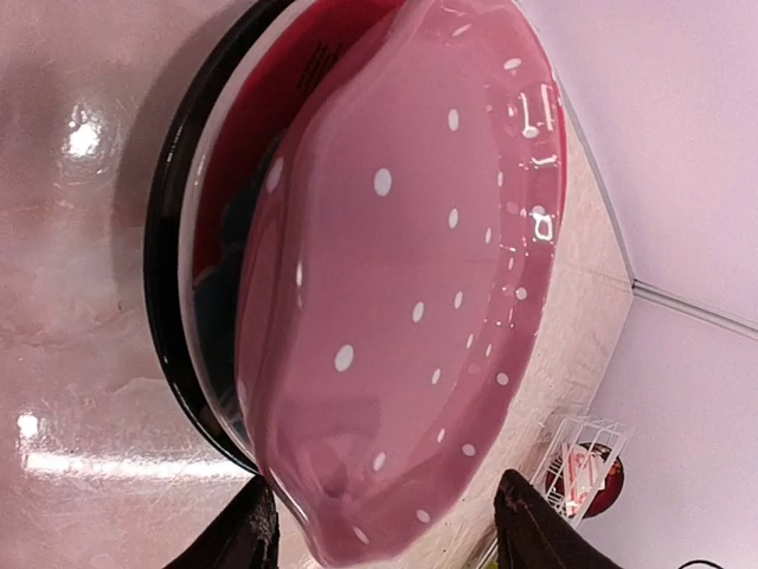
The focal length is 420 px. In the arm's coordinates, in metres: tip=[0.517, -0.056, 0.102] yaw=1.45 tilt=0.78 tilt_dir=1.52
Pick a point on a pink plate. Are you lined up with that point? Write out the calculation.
Pink plate: at (398, 255)
Where the gripper would land if lowered straight down: (314, 437)
Offset right in the image ~ 0.044 m
Offset up in the image ~ 0.041 m
Image right, in the arm's axes = (cos(yaw), sin(yaw)) = (cos(1.45), sin(1.45)) = (0.121, 0.993)
Image up, in the arm's axes = (-sin(yaw), cos(yaw)) = (-0.993, 0.121)
Move = offset right * image right + offset up * image up = 0.044 * (0.121, 0.993) + 0.041 * (-0.993, 0.121) = (-0.035, 0.049) m
Goal = tip + move = (0.517, -0.056) + (-0.035, 0.049) = (0.482, -0.007) m
Length of the move = sqrt((-0.035)**2 + 0.049**2) = 0.060 m
Lined up (within 0.02 m)? 0.060 >= 0.02, so no
